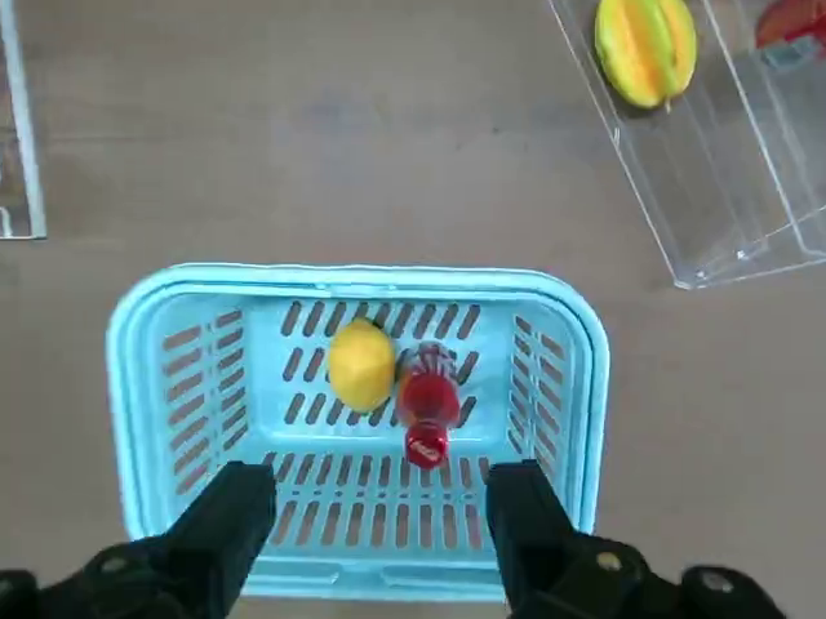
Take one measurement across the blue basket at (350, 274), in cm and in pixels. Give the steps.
Actual size: about 32.3 cm
Opposite edges: (113, 429), (603, 435)
Size in pixels = sqrt((603 - 113)^2 + (435 - 429)^2) = 490 px
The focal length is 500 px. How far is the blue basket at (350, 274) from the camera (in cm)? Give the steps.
Depth = focal length * actual size / size in pixels = 500 * 32.3 / 490 = 33.0 cm
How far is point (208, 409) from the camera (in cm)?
41.8
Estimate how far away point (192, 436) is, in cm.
39.5
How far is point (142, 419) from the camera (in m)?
0.332
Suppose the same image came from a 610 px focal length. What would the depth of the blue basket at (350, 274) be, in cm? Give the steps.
Depth = focal length * actual size / size in pixels = 610 * 32.3 / 490 = 40.2 cm
